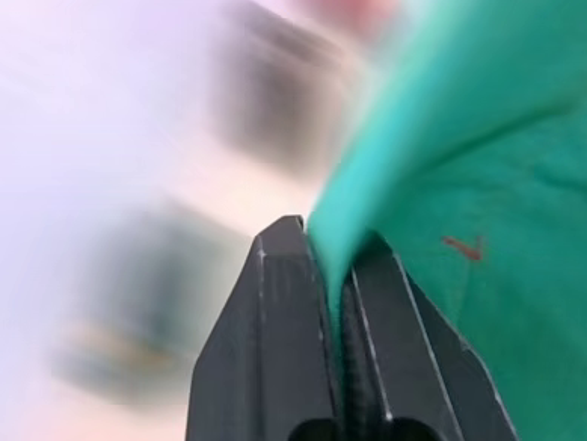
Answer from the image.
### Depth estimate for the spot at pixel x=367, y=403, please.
6.3 cm

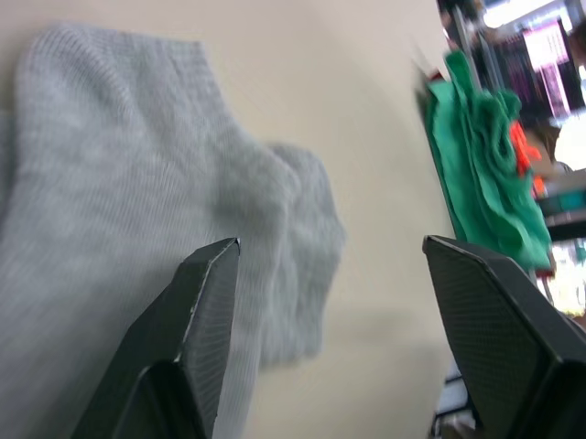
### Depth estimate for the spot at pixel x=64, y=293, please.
7.2 cm

